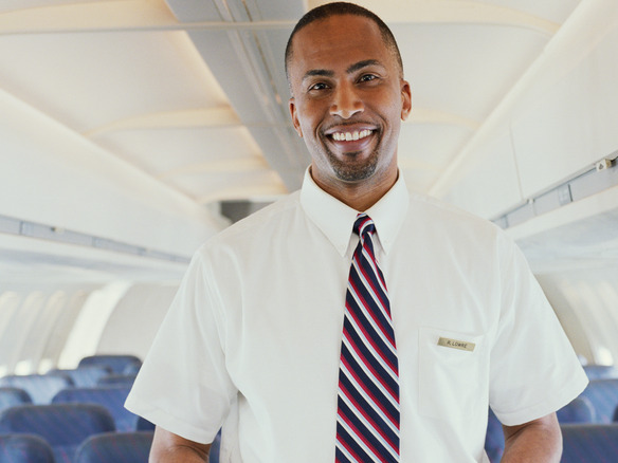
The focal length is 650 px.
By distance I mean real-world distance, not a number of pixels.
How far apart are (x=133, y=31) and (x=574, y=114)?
2.40 m

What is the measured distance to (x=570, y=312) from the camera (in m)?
10.1

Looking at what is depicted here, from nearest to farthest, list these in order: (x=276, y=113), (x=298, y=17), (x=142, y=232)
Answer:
1. (x=298, y=17)
2. (x=276, y=113)
3. (x=142, y=232)

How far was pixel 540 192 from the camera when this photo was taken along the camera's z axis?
12.3 feet

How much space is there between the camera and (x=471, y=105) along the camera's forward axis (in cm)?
522

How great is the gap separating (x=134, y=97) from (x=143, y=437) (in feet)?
9.35

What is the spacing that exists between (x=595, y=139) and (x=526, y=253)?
2.96 meters

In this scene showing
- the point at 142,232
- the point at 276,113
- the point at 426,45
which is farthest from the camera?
the point at 142,232

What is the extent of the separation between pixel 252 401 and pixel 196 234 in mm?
9275

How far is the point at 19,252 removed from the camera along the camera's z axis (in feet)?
16.2

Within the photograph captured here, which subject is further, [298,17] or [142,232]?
[142,232]

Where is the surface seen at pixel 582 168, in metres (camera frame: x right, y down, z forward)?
(1.27, -0.29, 2.95)

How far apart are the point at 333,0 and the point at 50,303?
9.83 meters

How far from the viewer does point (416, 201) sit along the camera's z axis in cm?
167

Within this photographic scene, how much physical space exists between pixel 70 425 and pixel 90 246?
5.87 ft

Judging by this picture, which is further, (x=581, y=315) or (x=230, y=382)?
(x=581, y=315)

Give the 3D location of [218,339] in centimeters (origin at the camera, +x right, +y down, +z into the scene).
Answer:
(-21, 26, 154)

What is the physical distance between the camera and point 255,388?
57.3 inches

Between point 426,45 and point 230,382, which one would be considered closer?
point 230,382

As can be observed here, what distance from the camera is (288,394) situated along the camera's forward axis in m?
1.44

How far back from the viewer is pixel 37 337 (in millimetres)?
11963

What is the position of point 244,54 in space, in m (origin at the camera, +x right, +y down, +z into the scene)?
(-0.37, -1.04, 3.81)

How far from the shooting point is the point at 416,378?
4.78 ft
